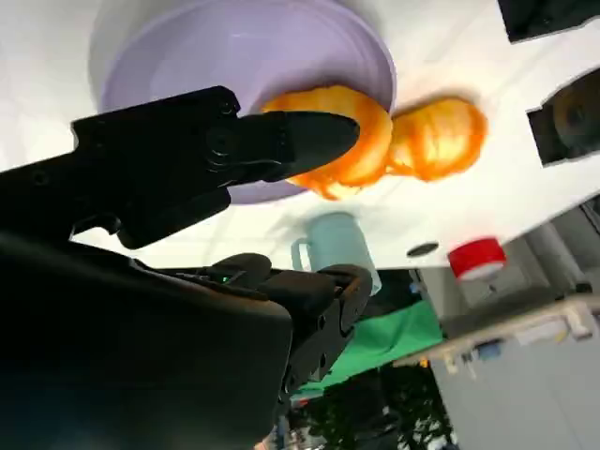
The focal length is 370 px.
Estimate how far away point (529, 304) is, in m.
1.698
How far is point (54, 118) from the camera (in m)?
0.244
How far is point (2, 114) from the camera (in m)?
0.233
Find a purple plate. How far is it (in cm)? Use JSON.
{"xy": [265, 49], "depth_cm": 22.9}
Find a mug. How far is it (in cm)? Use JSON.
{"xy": [334, 241], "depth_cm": 42.9}
